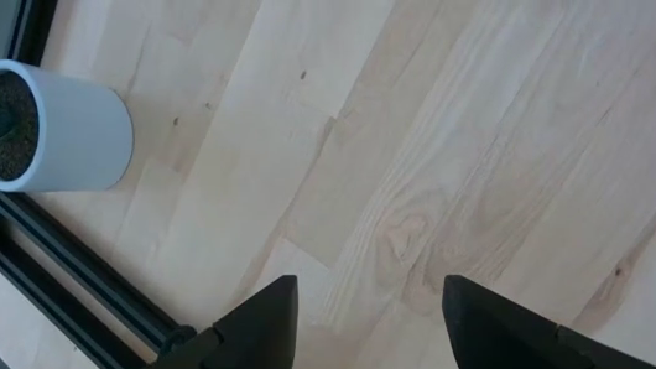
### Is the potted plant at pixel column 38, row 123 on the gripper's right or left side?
Confirmed: left.

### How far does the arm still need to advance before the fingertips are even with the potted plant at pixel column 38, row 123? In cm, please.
Estimated 18.7 cm.

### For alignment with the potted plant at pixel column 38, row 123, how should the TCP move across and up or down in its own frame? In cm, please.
It's 21.9 cm to the left and 2.9 cm up in the gripper's frame.

